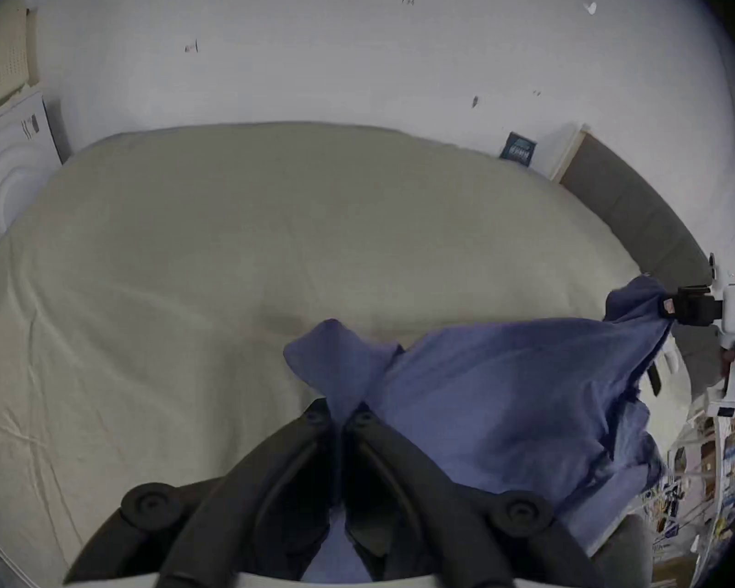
How far back from the lens is the spot at pixel (x=288, y=224)?
363mm
Tell me the distance between the camera and the spot at pixel (x=532, y=199).
699mm
Which is the far one, the spot at pixel (x=178, y=195) or the spot at pixel (x=158, y=386)?
The spot at pixel (x=178, y=195)
Which of the spot at pixel (x=310, y=447) and the spot at pixel (x=308, y=287) is at the greater distance from the camera?
The spot at pixel (x=308, y=287)
